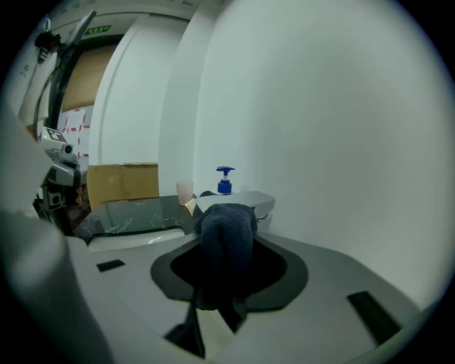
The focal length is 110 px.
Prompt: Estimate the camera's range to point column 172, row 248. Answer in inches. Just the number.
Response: 2.5

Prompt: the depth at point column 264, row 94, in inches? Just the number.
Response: 7.7

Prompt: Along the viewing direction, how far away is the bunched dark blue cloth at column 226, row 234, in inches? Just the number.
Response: 2.9

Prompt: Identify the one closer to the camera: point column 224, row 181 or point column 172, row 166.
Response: point column 224, row 181

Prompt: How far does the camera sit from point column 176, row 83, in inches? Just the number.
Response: 18.5

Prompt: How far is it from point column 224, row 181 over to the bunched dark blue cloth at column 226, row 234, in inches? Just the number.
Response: 6.1

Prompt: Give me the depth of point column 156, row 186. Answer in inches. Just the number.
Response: 32.6

